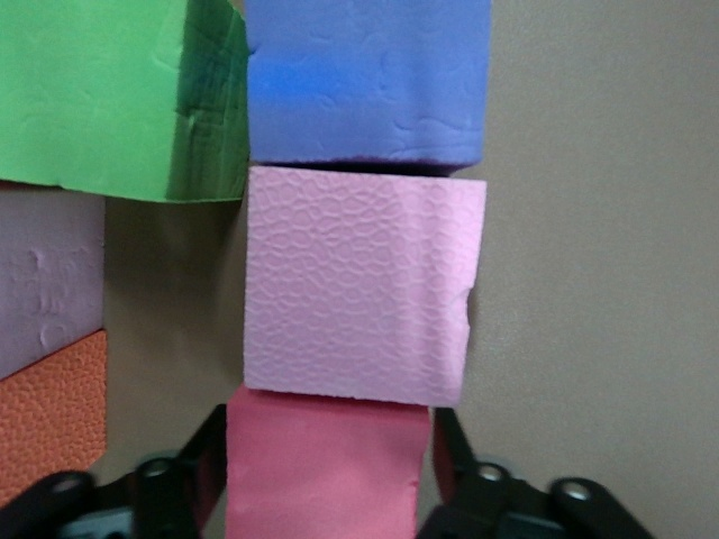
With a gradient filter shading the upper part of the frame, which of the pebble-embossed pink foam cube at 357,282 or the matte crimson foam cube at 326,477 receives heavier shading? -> The pebble-embossed pink foam cube.
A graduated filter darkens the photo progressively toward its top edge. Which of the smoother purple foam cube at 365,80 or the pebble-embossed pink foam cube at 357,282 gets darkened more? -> The smoother purple foam cube.
